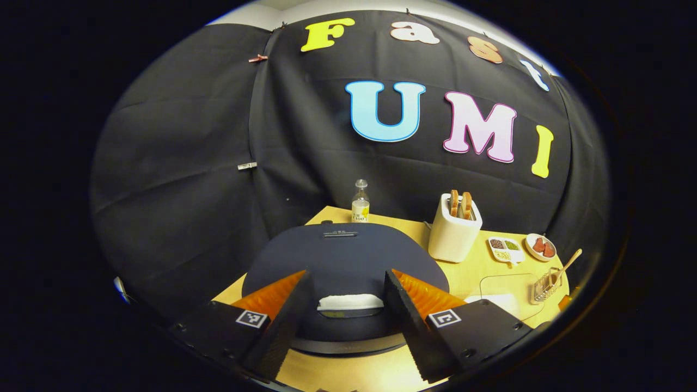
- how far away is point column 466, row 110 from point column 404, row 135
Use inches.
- About 12.2 in, straight-line.
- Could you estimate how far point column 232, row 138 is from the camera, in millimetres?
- Point column 232, row 138 sits about 638 mm away.
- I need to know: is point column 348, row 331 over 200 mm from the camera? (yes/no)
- No.
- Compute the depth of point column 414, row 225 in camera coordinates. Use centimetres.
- Somewhere near 64.4 cm.
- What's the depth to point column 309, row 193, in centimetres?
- That's 81.9 cm.
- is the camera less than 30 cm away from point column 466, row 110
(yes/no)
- No.
